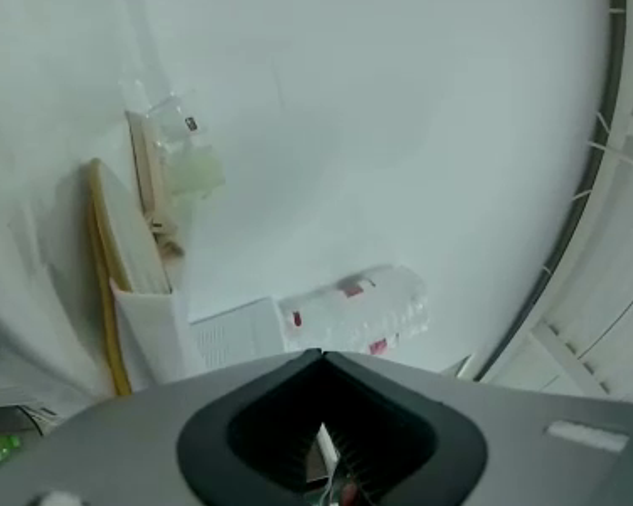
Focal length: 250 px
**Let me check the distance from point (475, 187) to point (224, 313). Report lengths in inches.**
38.5 inches.

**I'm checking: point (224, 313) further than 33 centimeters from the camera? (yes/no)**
Yes.

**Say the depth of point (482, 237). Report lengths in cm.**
100.0 centimeters.

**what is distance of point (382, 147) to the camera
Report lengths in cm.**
61.4 centimeters.

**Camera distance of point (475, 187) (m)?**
0.806 meters.

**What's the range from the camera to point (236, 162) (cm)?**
53.5 centimeters.

